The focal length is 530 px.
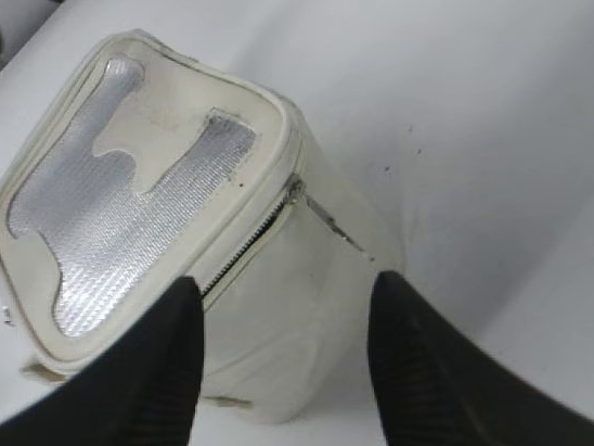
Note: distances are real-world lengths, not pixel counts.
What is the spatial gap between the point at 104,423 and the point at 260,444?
0.606 ft

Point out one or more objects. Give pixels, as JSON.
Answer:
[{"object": "bag", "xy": [300, 293]}]

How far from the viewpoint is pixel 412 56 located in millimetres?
294

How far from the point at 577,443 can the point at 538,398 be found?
0.45 inches

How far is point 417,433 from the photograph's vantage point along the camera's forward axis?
87 mm

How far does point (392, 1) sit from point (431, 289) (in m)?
0.184

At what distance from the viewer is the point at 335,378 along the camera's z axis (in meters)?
0.235

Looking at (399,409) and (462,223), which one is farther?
(462,223)

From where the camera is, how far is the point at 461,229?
0.782 ft

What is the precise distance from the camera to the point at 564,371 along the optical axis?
0.198m

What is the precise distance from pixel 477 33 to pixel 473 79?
0.030 meters

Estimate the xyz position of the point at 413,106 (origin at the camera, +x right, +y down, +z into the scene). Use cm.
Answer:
(6.1, -6.1, 27.8)

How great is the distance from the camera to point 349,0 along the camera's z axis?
340 millimetres

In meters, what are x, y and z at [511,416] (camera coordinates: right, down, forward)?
(0.027, 0.024, 0.069)

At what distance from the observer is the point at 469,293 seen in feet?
0.738

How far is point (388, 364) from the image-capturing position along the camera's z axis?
0.341ft

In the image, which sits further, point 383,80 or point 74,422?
point 383,80

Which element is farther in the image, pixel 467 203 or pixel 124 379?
pixel 467 203
